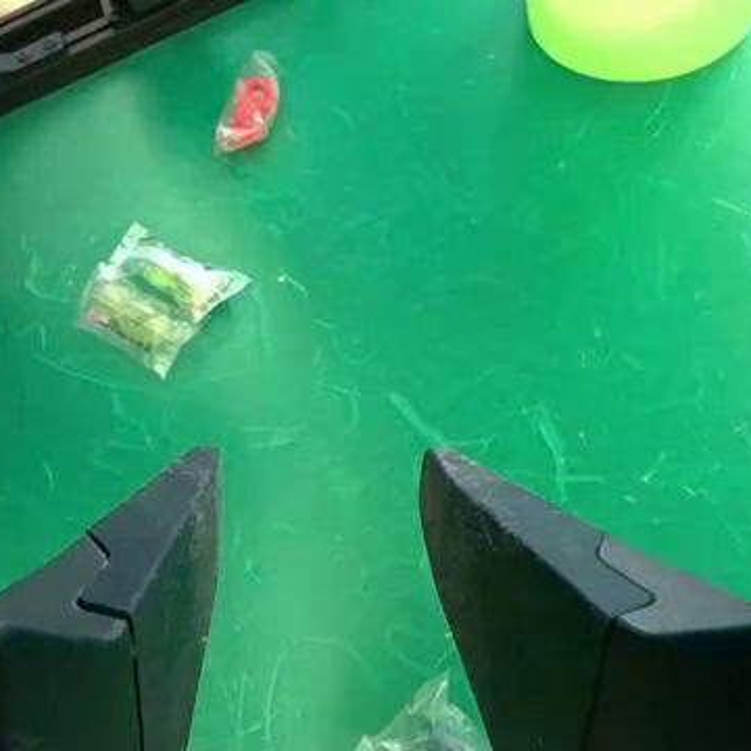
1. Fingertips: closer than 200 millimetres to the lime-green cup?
no
